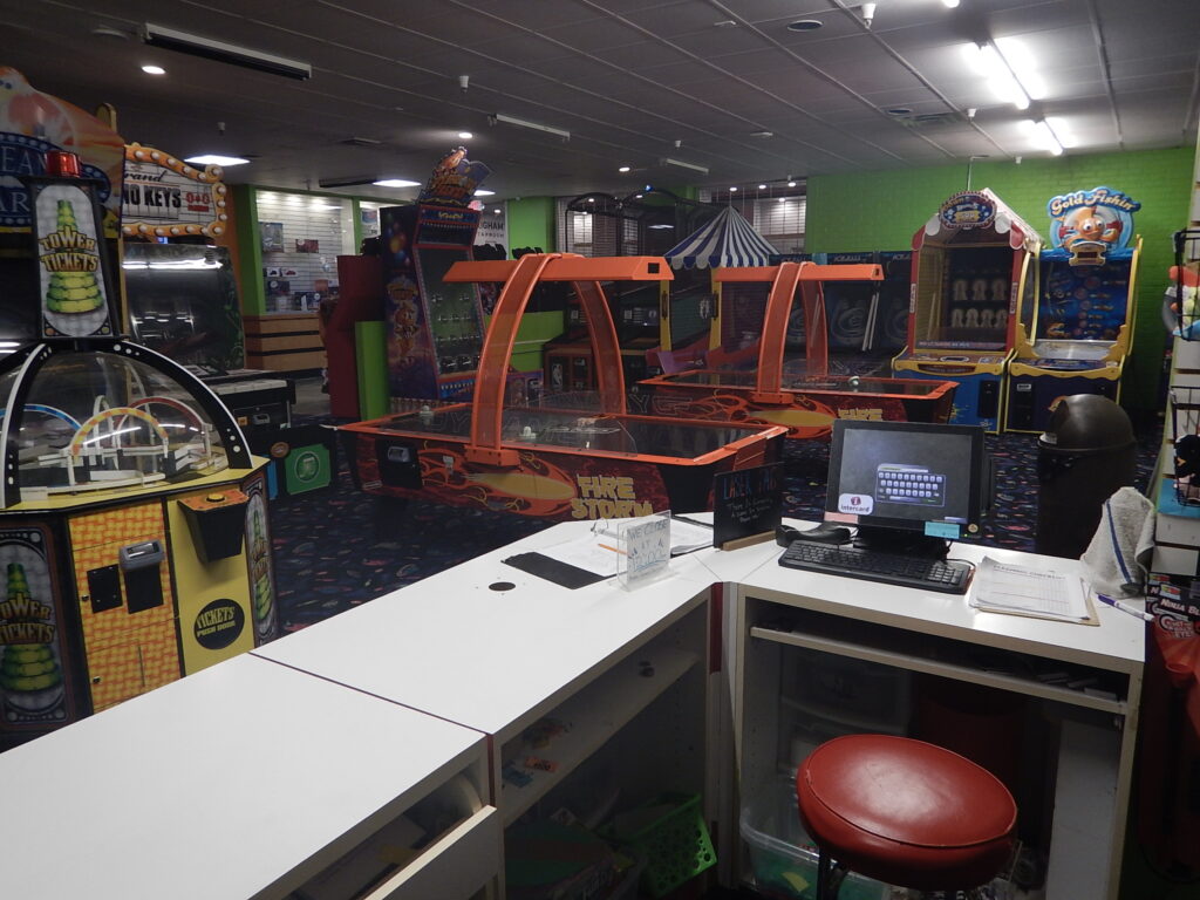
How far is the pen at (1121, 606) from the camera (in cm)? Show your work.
Edges: (1096, 595), (1152, 619)
Real size parallel to the image plane ~ 13.9 cm
Size in pixels = sqrt((1152 - 1096)**2 + (619 - 595)**2) = 61 px
Focal length ~ 830 px
Depth = focal length * real size / size in pixels = 830 * 13.9 / 61 = 189.1 cm
